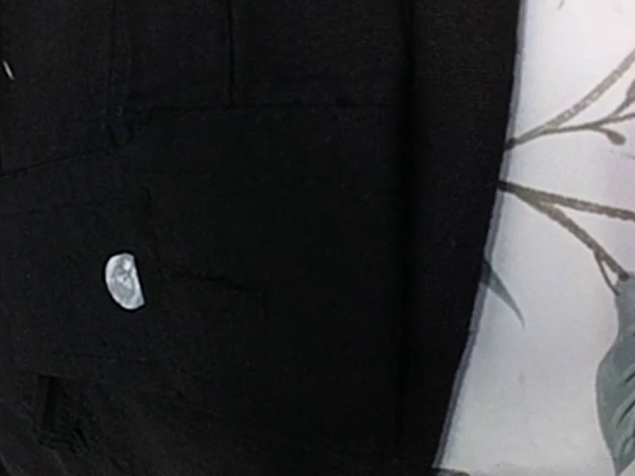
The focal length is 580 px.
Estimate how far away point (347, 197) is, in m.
0.081
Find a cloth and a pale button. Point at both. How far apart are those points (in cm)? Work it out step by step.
Cloth: pixel (190, 104), depth ≈ 9.2 cm
Pale button: pixel (122, 273), depth ≈ 11.5 cm
Offset across the image ≈ 3.3 cm
Depth offset = 11.5 − 9.2 = 2.3 cm
Straight-line distance = √(offset across the image² + depth offset²) = √(3.3² + 2.3²) = 4.0 cm
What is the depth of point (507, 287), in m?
0.077
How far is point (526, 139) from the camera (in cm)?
7.1
